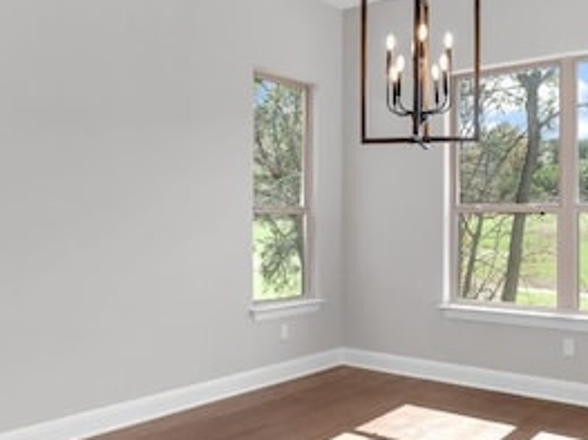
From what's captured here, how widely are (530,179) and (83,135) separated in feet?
10.1

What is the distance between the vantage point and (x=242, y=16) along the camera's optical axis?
491cm

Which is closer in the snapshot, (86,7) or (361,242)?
(86,7)

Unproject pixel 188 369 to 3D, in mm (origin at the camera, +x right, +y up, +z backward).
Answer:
(-685, -988, -4528)

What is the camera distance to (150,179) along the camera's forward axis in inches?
169

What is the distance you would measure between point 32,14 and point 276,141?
6.92ft

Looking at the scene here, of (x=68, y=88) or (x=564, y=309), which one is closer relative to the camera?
(x=68, y=88)

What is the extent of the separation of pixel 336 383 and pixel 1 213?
2.71 metres

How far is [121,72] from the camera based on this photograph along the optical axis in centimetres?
411

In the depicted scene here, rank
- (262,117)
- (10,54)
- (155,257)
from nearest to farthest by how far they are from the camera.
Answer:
1. (10,54)
2. (155,257)
3. (262,117)

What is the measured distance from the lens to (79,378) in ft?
12.8

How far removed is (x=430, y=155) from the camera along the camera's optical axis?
5.28 m

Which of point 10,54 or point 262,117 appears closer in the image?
point 10,54

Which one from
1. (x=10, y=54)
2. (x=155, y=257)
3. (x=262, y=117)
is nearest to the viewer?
(x=10, y=54)

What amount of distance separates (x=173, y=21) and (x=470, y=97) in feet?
7.57

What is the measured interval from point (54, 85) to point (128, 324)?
1452 mm

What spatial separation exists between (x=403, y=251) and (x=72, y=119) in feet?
9.09

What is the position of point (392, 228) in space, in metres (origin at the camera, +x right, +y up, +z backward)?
(0.81, -0.07, -5.50)

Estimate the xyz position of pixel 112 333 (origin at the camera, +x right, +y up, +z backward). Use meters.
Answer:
(-1.06, -0.67, -4.08)

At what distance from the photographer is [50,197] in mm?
3764

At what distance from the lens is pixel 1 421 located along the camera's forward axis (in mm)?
3573

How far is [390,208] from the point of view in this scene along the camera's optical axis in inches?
217

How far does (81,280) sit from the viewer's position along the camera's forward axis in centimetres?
392
